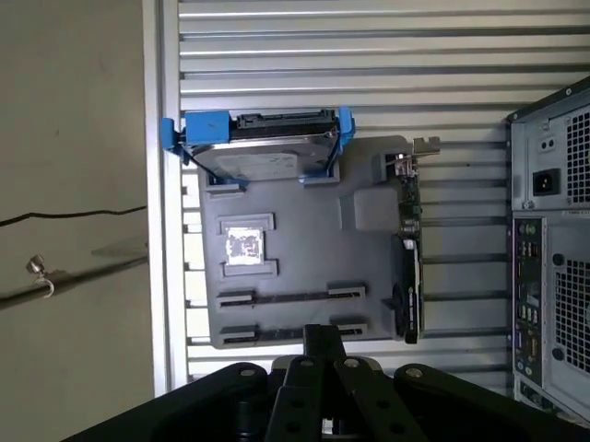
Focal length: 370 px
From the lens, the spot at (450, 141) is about 378mm away.
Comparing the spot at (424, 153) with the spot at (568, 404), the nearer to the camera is the spot at (424, 153).
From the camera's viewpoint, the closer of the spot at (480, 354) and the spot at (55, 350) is the spot at (480, 354).
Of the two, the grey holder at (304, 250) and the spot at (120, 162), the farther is the spot at (120, 162).
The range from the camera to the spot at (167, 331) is 382mm.
